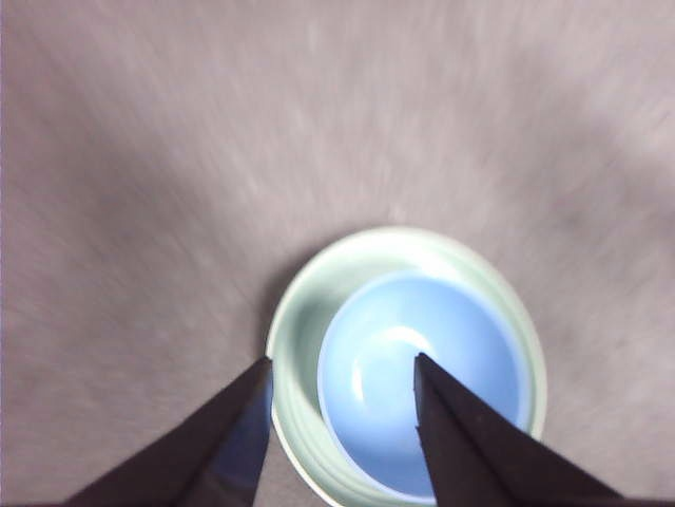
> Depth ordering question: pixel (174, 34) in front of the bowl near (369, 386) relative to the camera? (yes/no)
no
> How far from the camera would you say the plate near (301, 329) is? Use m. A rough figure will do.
roughly 0.33 meters
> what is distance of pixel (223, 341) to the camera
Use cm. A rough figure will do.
roughly 33 centimeters
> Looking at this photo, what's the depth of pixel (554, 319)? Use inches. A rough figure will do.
roughly 15 inches
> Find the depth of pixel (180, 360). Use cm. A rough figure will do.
roughly 32 centimeters
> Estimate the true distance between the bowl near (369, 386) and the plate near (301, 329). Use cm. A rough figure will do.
roughly 6 centimeters
